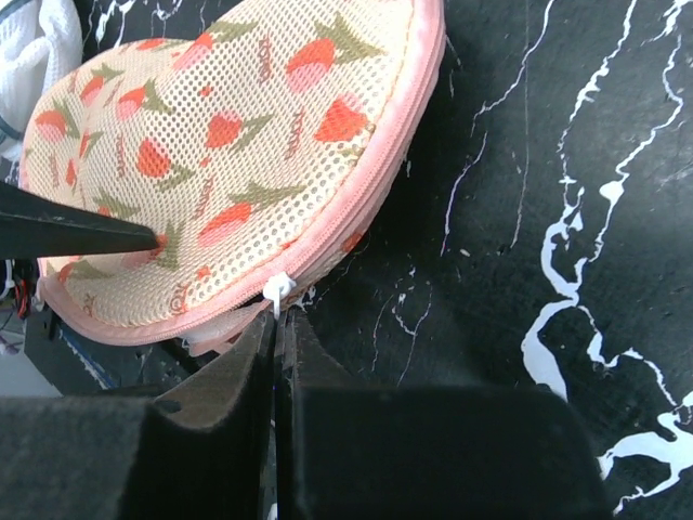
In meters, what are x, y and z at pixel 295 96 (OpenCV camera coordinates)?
(-0.020, -0.063, 0.180)

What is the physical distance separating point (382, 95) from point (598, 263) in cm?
10.2

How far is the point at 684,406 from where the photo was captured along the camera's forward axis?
0.17 metres

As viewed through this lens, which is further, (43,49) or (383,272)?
(43,49)

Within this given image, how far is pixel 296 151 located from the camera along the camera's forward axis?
16.5 centimetres

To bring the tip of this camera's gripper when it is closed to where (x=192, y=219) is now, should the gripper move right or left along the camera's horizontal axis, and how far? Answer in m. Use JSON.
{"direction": "left", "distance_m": 0.040}

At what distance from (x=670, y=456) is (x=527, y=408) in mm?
177

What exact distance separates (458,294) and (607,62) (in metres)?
0.10

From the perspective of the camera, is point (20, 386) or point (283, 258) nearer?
point (283, 258)

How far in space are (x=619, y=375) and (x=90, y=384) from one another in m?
0.38

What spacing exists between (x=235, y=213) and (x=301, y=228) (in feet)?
0.12

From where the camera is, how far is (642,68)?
0.17m

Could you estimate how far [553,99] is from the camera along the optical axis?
18.4cm

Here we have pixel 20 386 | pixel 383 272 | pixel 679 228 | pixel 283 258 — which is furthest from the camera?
pixel 20 386

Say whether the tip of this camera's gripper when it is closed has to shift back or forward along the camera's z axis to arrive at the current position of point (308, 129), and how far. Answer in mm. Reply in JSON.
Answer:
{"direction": "forward", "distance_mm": 19}

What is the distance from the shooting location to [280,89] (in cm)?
18.5

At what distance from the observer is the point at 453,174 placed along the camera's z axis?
0.21 m

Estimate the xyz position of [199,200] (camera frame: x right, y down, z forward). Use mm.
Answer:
(-61, -24, 190)

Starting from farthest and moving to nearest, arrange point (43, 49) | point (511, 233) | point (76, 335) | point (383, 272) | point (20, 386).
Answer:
point (20, 386)
point (76, 335)
point (43, 49)
point (383, 272)
point (511, 233)

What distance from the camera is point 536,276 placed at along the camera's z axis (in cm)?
19.1

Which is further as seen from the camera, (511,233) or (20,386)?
(20,386)

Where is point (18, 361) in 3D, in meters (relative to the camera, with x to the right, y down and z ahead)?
(-0.342, 0.106, 0.457)

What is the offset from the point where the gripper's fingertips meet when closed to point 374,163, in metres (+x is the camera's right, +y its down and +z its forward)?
(0.030, -0.047, -0.009)

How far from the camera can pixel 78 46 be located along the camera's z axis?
338mm

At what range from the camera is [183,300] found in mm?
153

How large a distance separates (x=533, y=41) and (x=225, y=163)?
0.13 m

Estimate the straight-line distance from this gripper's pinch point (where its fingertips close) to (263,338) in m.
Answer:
0.04
